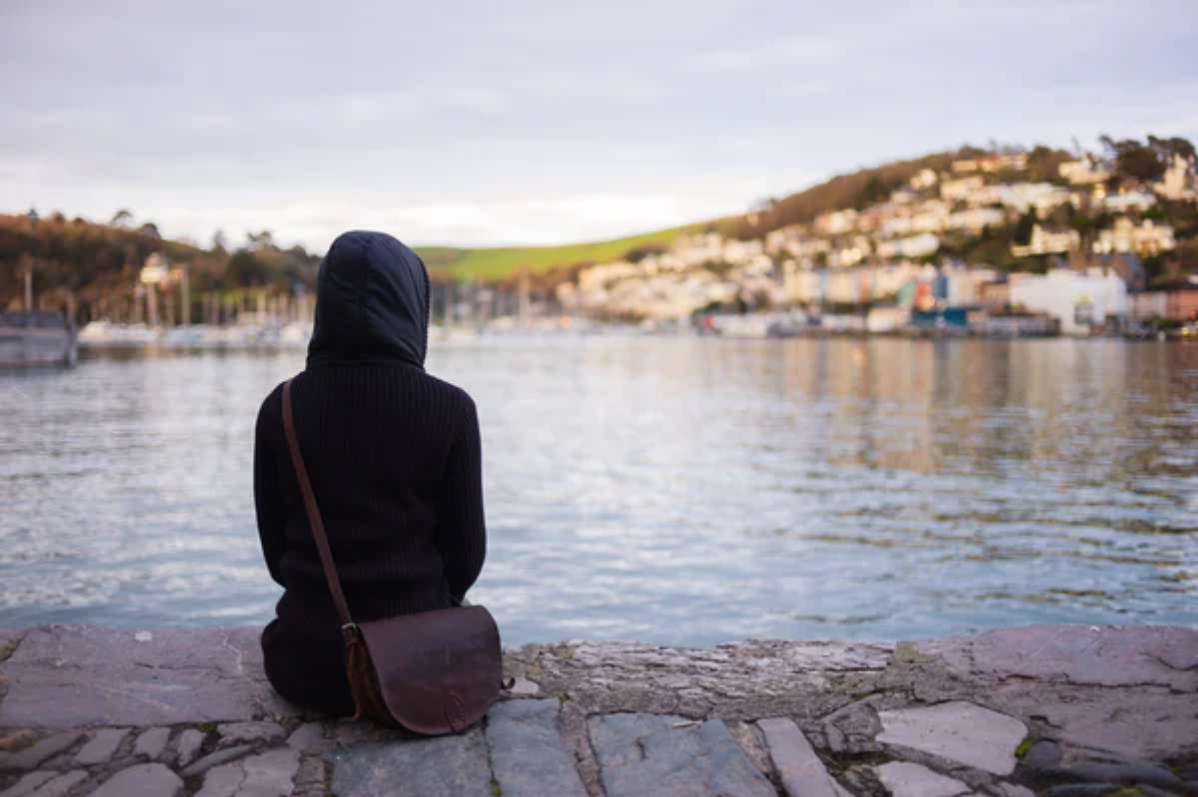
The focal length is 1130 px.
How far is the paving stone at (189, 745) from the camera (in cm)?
280.9
